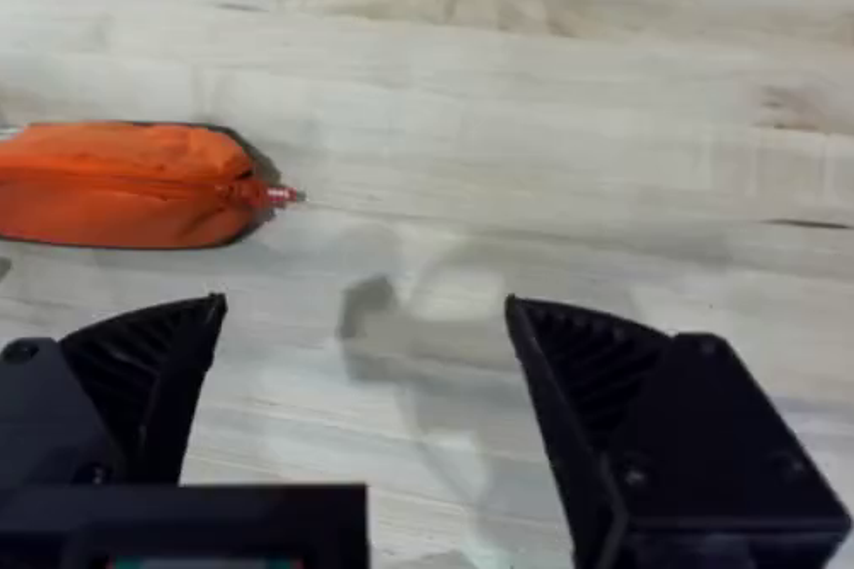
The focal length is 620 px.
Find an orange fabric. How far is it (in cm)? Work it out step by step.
Location: (103, 184)
Opposite edges: (76, 123), (76, 244)
Span in the image = 244 − 123 = 121 px
Actual span ≈ 7.8 cm
Depth = focal length × actual span ÷ span in the image = 620 × 7.8 ÷ 121 = 40.0 cm
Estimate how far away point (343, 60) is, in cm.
43.2
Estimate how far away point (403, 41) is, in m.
0.43
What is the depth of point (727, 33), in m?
0.40
